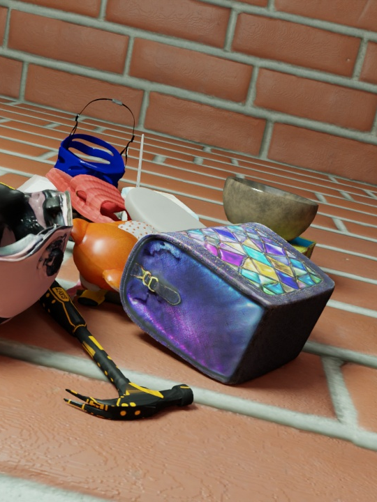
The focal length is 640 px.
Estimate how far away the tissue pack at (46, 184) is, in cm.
116.9
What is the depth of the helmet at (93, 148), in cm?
137.8
